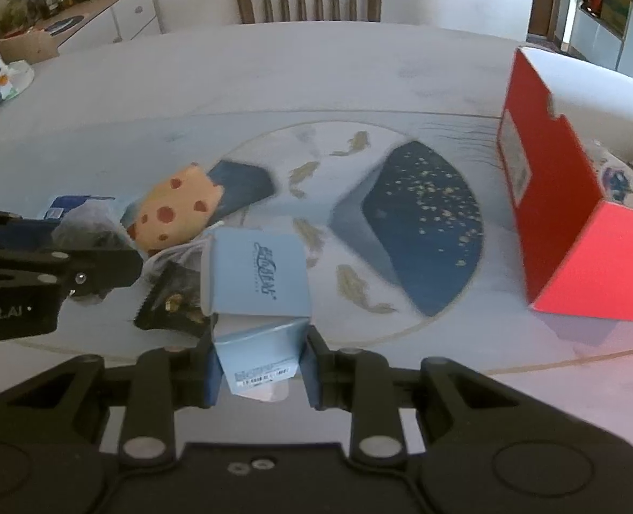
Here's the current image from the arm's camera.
| point (259, 50) camera range | 53.1cm |
| point (67, 121) z distance from camera | 44.5cm |
| point (187, 303) camera depth | 23.7cm |
| closest between point (308, 17) and point (466, 208) | Point (466, 208) |
| depth reading for point (142, 6) | 97.0cm |
